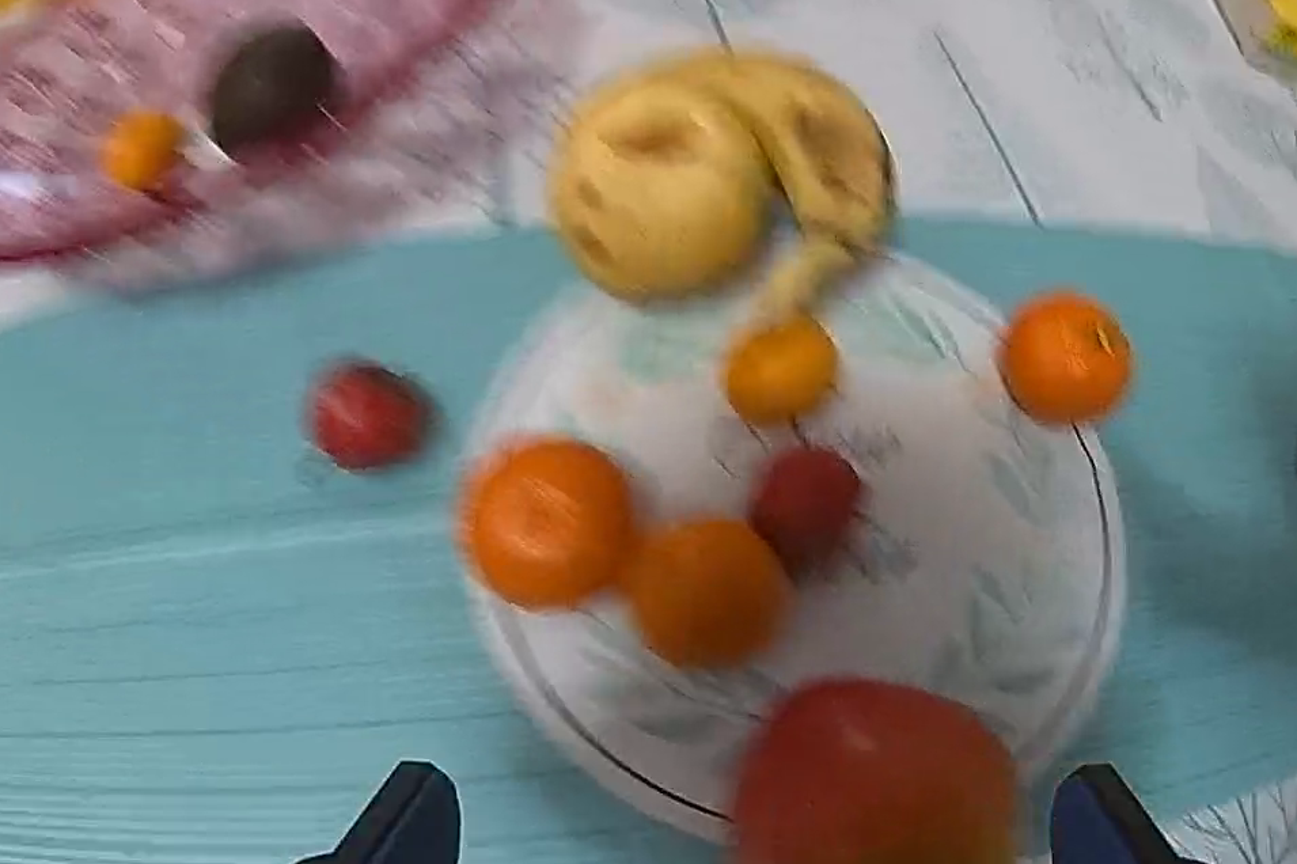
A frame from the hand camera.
Operator: Which would be more likely to stick out past the edges of a small coaster if placed on it, the small red fruit near (808, 500) or the big red apple near (871, 838)?
Robot: the big red apple
Operator: If the box drawn around the big red apple near (871, 838) is expanded until it covers the yellow apple near (662, 188) too, which vertical edge of the box stays where it was, the right or left one?
Robot: right
Operator: Would it be wrong to deny that the yellow apple near (662, 188) is to the left of the avocado, from the camera's perspective?
Robot: no
Operator: Is a small rightward camera yaw a good way to centre the white plate near (966, 582)?
Robot: yes
Operator: Moving leftward in the image from the avocado, is the gripper heading away from or toward the small red fruit near (808, 500)?
Robot: away from
Operator: Which side of the image has the white plate near (966, 582) in it, left or right?
Robot: right
